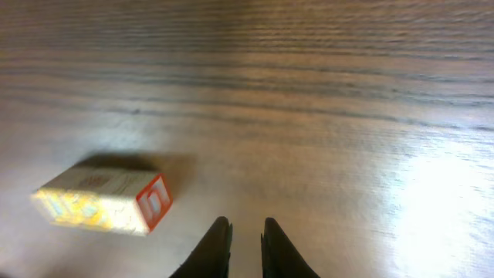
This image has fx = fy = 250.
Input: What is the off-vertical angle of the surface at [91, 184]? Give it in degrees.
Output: 0
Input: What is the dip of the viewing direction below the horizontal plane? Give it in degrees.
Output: 58
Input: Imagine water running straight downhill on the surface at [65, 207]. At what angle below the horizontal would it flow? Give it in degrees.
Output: 2
